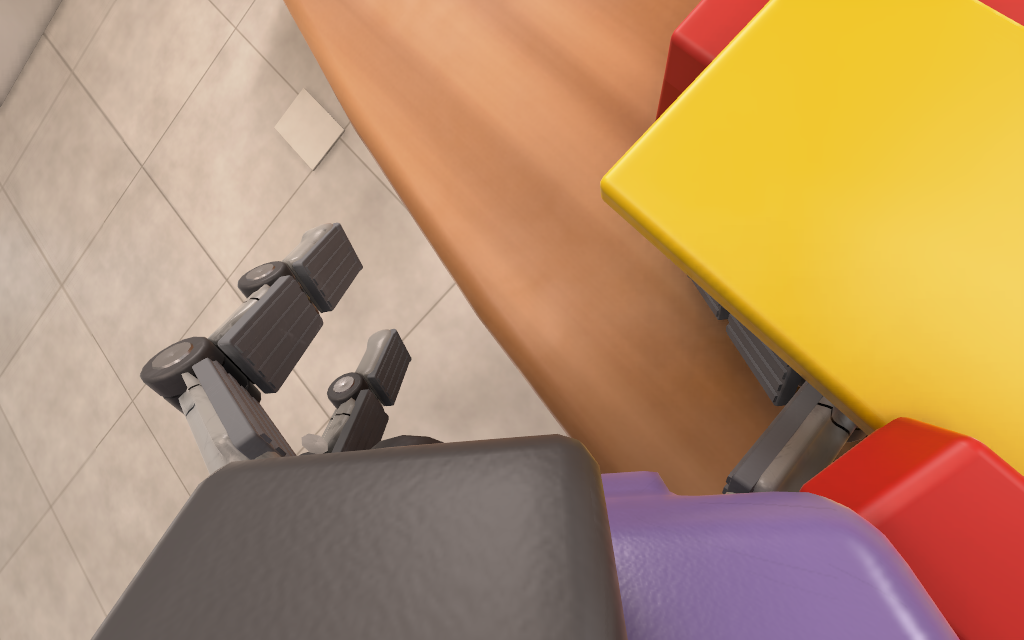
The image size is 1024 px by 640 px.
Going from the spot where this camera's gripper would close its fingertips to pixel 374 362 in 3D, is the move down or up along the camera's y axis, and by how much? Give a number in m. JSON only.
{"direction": "down", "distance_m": 0.036}

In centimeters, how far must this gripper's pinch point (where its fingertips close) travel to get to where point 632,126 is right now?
7.9

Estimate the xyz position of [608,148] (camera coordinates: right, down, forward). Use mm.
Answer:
(42, -74, 160)

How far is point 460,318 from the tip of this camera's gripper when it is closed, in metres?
0.855

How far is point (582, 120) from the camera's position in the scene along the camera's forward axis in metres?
0.163

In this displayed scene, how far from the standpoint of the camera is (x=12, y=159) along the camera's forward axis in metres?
1.559

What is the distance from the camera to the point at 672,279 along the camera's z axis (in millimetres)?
152

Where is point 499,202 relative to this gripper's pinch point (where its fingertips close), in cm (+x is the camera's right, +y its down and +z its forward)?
(-1.1, -3.7, 1.9)

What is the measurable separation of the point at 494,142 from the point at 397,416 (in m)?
0.984

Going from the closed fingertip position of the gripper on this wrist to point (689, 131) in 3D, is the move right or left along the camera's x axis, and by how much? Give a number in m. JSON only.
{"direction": "right", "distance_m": 0.025}

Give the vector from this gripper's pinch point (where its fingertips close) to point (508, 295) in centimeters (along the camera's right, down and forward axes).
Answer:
(-0.7, 0.6, 1.7)

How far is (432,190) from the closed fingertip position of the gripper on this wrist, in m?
0.070

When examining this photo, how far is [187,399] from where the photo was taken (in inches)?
3.26

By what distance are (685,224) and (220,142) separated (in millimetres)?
1663

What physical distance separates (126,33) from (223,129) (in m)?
0.664

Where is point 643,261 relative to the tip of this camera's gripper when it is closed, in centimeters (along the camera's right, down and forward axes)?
(4.9, -0.7, 0.2)

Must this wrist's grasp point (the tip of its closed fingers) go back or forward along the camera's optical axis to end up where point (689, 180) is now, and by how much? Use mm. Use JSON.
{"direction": "back", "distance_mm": 89}

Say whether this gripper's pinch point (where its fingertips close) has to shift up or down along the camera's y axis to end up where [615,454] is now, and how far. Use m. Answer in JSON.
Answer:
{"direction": "down", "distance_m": 0.074}

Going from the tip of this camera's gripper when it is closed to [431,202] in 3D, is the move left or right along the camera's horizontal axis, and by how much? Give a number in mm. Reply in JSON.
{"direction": "left", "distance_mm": 45}

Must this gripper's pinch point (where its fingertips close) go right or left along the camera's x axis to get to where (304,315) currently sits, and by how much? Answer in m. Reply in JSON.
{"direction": "left", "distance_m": 0.070}
